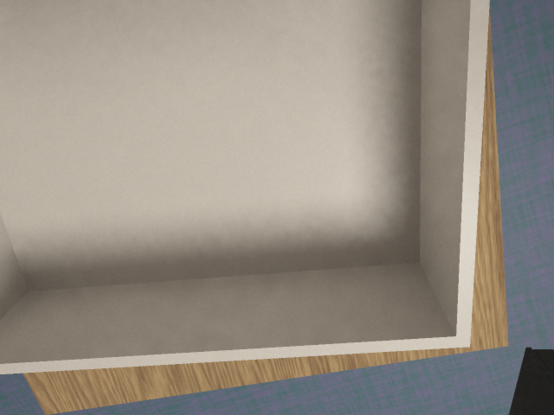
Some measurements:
In this image, is the surface at x=509, y=305 over 50 cm away from the camera? True or false? -> False
For this image, determine the depth of the bin @ x=236, y=179. Report lengths in centimetres. -> 23.0 cm
If you stretched a string from the surface at x=509, y=305 straight to the bin @ x=236, y=179, how long would it be in centimetres? -> 16.4 cm
